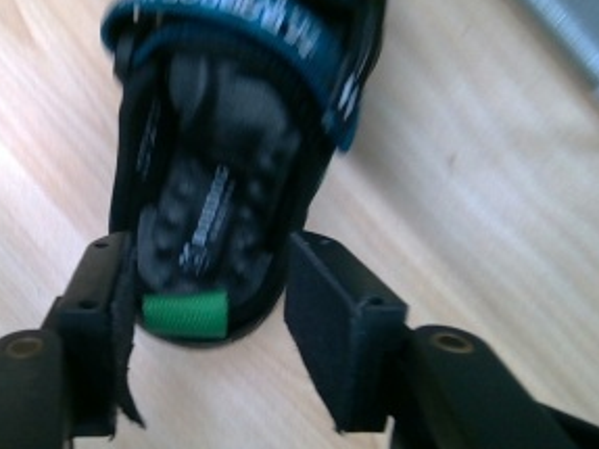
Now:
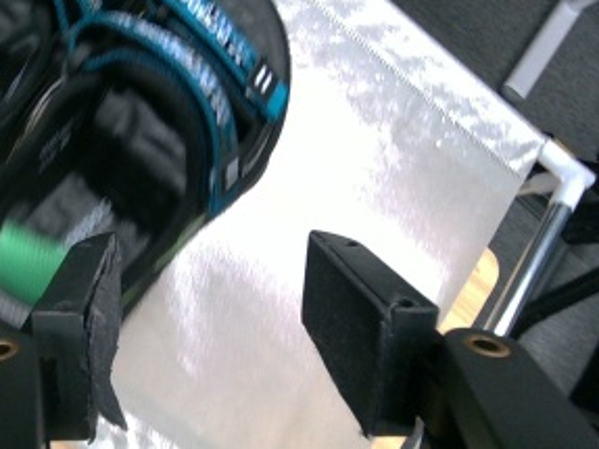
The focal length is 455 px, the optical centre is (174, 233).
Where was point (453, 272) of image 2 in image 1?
out of view
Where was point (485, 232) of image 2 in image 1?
out of view
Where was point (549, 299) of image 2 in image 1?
out of view
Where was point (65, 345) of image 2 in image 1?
on the gripper
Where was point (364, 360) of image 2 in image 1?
on the gripper
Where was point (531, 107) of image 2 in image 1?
out of view
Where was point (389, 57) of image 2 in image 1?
out of view
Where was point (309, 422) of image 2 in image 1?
out of view
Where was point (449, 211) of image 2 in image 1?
out of view
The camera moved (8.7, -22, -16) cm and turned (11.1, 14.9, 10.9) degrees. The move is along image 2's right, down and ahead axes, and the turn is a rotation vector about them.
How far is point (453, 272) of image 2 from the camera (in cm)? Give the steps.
Match in image 1: out of view, so can't triangulate
Depth by eye: about 23.8 cm
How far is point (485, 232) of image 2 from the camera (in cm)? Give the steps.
Match in image 1: out of view, so can't triangulate
Depth by eye: about 24.3 cm
